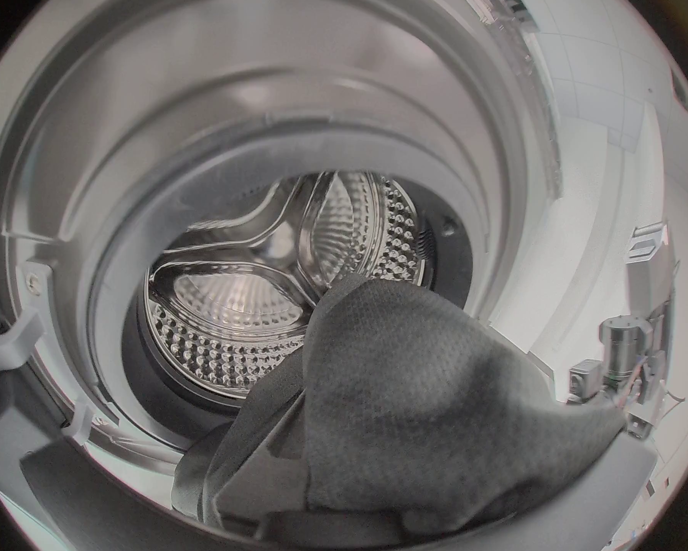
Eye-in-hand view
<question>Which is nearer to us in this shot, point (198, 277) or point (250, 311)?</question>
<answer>Point (198, 277)</answer>
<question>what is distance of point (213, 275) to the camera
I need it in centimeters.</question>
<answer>32.9 centimeters</answer>
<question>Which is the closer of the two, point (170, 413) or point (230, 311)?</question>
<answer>Point (170, 413)</answer>
